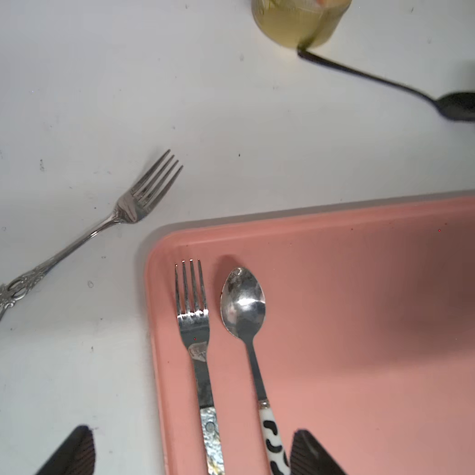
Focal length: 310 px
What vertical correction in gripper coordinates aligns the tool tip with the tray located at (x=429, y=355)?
down: 9.0 cm
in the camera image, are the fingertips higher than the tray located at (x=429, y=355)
nope
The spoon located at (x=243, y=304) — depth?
about 23.6 cm
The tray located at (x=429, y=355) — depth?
about 25.7 cm
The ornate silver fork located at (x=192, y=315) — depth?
about 24.3 cm
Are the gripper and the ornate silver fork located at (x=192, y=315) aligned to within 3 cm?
nope
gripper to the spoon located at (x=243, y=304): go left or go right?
right
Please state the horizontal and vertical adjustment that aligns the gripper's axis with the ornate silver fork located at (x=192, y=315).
left: 0.2 cm and down: 5.4 cm
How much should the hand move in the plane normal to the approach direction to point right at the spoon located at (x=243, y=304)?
right: 3.8 cm and down: 4.2 cm
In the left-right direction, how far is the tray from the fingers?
right: 19.7 cm
